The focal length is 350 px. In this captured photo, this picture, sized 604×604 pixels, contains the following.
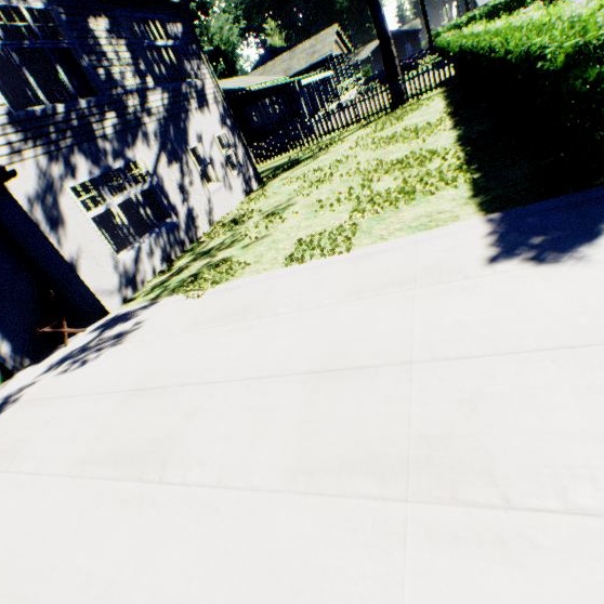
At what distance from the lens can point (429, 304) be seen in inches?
148

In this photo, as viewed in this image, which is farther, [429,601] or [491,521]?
[491,521]

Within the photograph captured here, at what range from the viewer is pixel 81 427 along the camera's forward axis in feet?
14.8

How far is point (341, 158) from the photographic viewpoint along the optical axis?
1321 cm

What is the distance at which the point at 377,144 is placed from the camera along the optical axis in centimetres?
1225

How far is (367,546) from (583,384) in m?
1.80

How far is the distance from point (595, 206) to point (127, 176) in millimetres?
10065

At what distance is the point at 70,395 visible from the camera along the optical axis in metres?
5.44

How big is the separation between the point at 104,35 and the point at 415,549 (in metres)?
13.2

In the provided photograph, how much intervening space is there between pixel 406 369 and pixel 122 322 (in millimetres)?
6514

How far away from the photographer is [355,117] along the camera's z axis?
19.5 meters

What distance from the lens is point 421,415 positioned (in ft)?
8.67

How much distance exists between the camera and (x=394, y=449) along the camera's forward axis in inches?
98.0

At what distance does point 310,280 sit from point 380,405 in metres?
2.89

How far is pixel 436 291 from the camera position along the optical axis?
3.89m

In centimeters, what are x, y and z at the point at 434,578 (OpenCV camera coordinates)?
(70, 147, 178)

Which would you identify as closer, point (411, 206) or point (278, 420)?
point (278, 420)

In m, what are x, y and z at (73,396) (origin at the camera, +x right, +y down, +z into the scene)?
(-3.59, 1.49, 5.38)

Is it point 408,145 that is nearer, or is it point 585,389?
point 585,389

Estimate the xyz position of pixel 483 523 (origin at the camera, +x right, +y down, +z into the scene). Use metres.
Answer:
(1.02, 1.25, 1.90)

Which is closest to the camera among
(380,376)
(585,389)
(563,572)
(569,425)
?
(563,572)

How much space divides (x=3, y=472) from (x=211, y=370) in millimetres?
2957

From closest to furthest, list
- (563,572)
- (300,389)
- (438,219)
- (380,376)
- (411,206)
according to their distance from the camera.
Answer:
(563,572) < (380,376) < (300,389) < (438,219) < (411,206)
